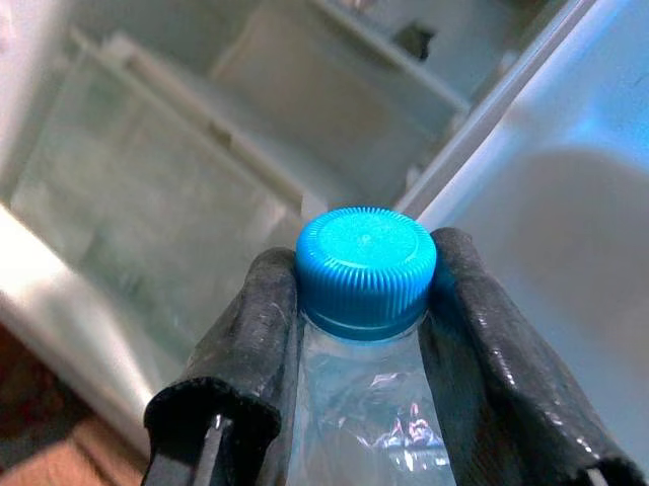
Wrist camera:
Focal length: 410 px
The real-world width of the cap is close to 27 millimeters.
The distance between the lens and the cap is 78 millimeters.
